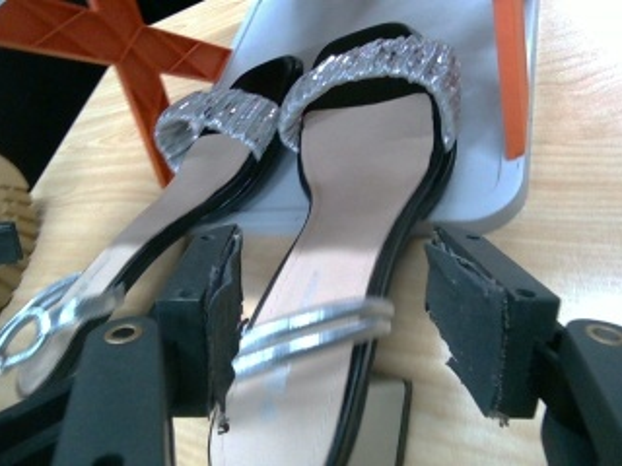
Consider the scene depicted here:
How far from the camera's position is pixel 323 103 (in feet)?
0.785

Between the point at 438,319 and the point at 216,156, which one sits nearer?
the point at 438,319

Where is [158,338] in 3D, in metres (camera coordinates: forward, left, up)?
(0.066, 0.024, -0.017)

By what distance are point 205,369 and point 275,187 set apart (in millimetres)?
189

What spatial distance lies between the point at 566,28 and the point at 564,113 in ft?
0.184

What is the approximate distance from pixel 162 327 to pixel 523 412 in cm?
6.7

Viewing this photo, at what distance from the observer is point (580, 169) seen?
17.8 cm

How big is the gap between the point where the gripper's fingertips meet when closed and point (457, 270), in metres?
0.034

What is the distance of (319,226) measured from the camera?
18.3 centimetres

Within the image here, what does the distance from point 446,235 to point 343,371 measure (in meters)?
0.059

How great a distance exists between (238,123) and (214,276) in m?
0.179

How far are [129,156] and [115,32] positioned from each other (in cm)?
14.5

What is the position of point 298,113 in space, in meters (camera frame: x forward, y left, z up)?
(0.236, 0.007, 0.067)

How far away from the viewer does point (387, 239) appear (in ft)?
0.532

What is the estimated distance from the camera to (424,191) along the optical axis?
0.579ft

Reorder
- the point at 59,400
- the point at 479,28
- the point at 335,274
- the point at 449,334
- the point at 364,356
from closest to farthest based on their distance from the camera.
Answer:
the point at 59,400
the point at 449,334
the point at 364,356
the point at 335,274
the point at 479,28

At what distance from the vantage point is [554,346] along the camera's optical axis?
0.242ft

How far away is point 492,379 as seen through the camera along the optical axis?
7.8 centimetres

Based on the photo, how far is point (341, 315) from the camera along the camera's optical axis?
0.140 m

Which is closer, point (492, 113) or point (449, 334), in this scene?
point (449, 334)

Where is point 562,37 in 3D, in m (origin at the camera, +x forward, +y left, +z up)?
(0.214, -0.126, 0.098)

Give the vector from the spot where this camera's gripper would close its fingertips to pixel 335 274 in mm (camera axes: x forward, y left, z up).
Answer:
(46, -4, -7)

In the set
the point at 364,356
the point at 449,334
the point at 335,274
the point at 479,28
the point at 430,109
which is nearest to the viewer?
the point at 449,334

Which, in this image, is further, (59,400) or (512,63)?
(512,63)

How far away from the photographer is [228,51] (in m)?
0.362

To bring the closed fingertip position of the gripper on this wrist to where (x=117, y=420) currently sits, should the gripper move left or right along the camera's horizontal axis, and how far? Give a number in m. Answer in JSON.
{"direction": "left", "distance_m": 0.029}

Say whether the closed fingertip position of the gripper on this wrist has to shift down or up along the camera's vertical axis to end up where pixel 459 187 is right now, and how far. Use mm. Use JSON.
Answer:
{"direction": "up", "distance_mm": 29}
